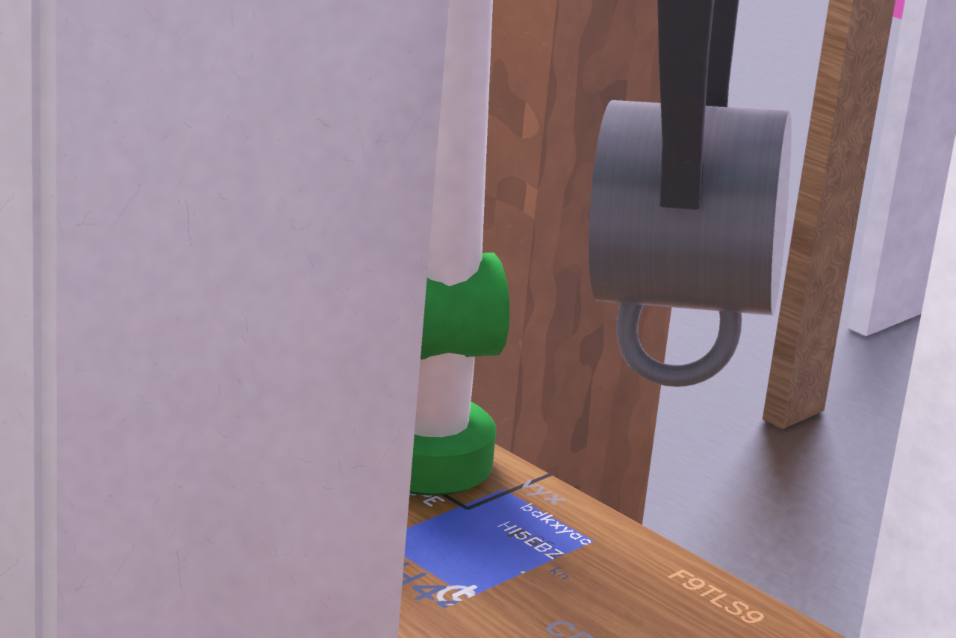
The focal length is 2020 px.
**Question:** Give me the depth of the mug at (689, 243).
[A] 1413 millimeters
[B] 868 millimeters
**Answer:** [B] 868 millimeters

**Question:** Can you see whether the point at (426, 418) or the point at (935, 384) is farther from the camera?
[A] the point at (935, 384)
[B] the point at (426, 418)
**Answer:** [A] the point at (935, 384)

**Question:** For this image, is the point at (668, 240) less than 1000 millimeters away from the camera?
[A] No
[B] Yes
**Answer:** [B] Yes

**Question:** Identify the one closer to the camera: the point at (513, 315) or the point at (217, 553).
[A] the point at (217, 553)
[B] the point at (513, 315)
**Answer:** [A] the point at (217, 553)

